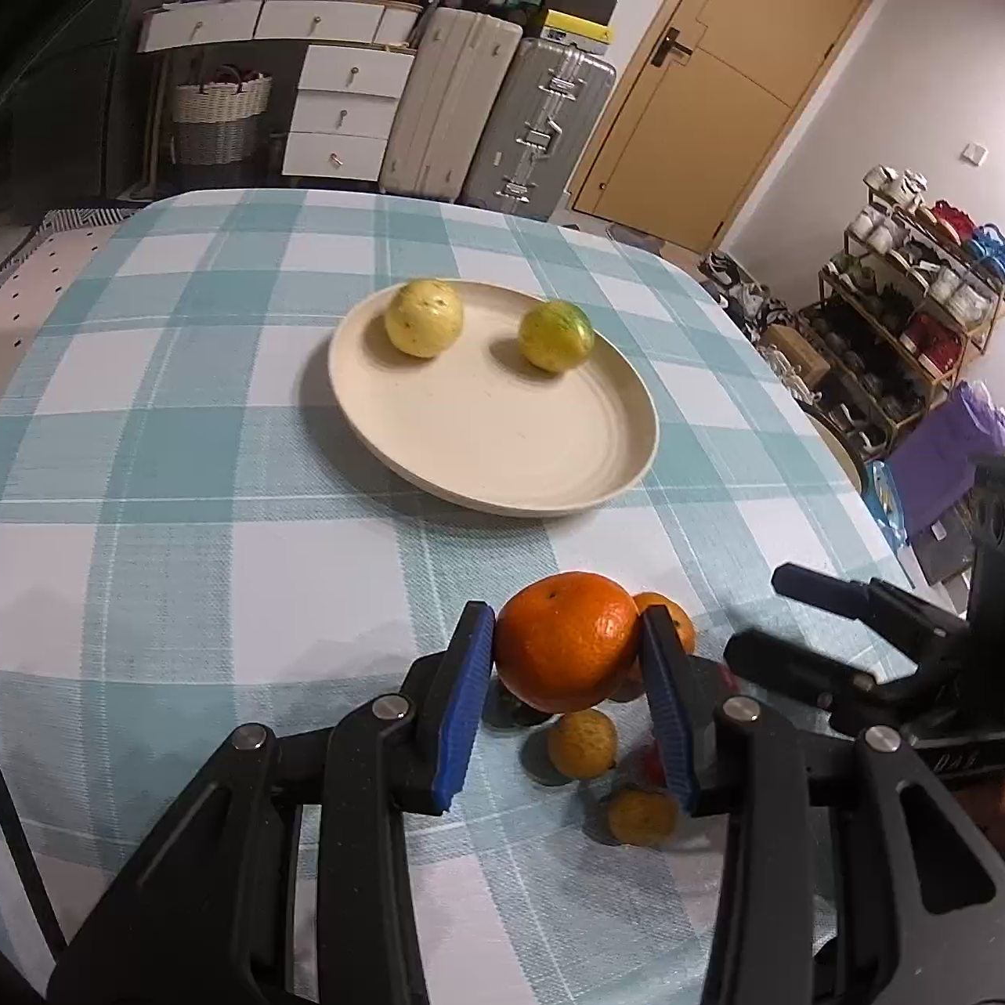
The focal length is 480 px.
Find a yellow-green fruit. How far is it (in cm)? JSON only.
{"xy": [556, 335], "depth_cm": 32.4}
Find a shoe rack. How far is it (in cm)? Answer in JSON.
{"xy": [909, 330], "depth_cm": 142.4}
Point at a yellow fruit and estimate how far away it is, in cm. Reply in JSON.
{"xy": [424, 318], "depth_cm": 27.7}
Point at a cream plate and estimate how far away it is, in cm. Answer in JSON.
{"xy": [501, 447], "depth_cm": 29.4}
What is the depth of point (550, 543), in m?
0.268
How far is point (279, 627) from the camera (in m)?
0.179
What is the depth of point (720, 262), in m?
2.377
